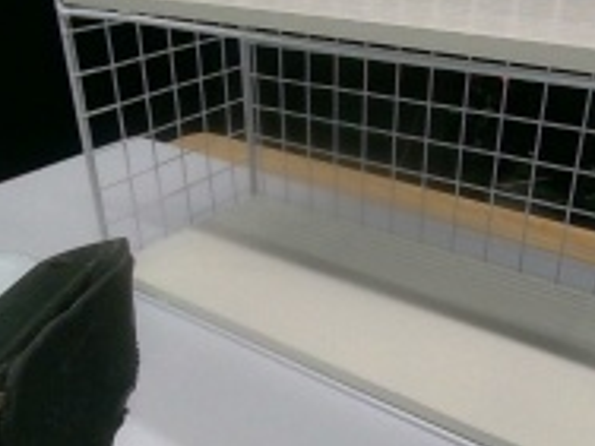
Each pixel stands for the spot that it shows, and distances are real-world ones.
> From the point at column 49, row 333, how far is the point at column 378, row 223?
51.0 centimetres.
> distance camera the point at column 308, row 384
38.7 centimetres.
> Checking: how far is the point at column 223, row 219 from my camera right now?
55.2 centimetres.
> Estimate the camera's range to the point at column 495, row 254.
51.8 centimetres.
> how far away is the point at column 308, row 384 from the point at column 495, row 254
20.6 centimetres.
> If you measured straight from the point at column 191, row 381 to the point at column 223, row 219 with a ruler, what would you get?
18.3 centimetres.
